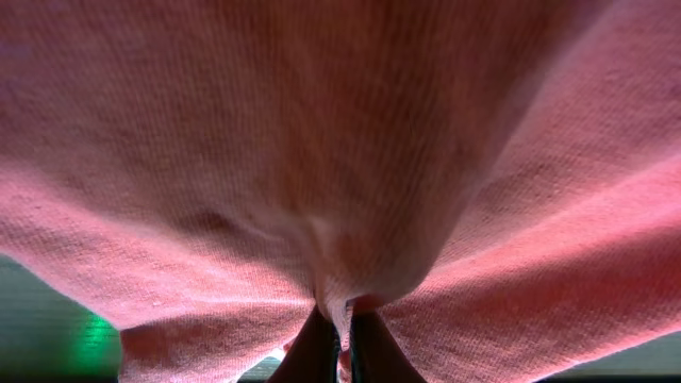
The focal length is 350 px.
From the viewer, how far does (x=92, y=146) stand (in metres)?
0.075

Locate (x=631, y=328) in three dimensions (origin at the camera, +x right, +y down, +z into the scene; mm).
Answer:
(104, 49, 124)

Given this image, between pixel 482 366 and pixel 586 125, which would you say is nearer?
pixel 586 125

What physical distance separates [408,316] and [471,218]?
0.049 meters

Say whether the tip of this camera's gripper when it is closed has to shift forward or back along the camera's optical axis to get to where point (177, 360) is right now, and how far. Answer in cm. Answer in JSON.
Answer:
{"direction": "forward", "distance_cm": 2.8}

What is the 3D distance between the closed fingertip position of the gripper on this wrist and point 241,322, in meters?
0.042

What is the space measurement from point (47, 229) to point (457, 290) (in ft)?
0.408

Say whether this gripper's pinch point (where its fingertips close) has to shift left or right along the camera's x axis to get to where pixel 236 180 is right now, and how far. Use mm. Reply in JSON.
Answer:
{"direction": "left", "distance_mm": 25}

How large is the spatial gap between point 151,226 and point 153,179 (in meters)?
0.014

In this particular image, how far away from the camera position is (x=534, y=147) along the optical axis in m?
0.086

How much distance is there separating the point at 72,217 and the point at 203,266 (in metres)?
0.034

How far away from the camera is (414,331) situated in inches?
4.98

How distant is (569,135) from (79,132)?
4.40 inches

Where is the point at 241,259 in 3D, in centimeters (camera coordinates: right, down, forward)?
(-2.9, 1.9, 9.7)

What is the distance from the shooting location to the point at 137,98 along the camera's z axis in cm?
7.0

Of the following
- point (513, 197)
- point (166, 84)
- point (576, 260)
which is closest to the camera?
point (166, 84)

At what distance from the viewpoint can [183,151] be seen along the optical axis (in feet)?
0.256

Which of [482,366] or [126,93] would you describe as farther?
[482,366]

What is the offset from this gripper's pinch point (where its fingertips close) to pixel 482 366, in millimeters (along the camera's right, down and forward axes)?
(54, 33, 35)

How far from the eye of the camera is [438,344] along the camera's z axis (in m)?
0.128

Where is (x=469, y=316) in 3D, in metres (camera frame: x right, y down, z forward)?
(0.046, 0.046, 0.126)

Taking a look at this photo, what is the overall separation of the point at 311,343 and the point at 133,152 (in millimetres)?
57

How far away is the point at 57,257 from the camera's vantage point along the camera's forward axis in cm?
9.2

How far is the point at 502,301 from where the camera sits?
0.410 ft

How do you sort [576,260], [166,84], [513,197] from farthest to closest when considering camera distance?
1. [576,260]
2. [513,197]
3. [166,84]

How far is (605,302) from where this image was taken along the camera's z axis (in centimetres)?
12.4

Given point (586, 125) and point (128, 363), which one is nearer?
point (586, 125)
